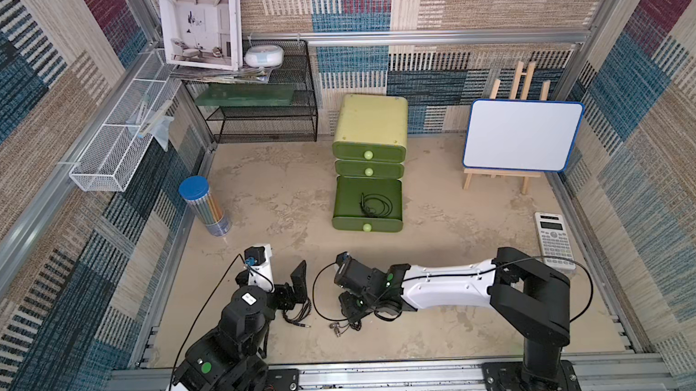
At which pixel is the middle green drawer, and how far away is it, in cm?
(353, 167), 98.3 cm
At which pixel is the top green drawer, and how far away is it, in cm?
(352, 152), 92.3 cm
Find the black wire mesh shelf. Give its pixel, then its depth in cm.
(270, 103), 95.5 cm
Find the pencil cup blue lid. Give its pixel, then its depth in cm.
(195, 190), 84.9 cm
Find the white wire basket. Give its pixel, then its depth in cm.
(108, 166), 70.7 cm
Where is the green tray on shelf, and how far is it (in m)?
(243, 97), 0.951 m
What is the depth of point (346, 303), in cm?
76.3
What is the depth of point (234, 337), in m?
0.549
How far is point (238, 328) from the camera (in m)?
0.538
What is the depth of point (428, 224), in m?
1.014
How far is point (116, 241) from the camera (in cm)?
79.4
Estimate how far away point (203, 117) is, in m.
1.008
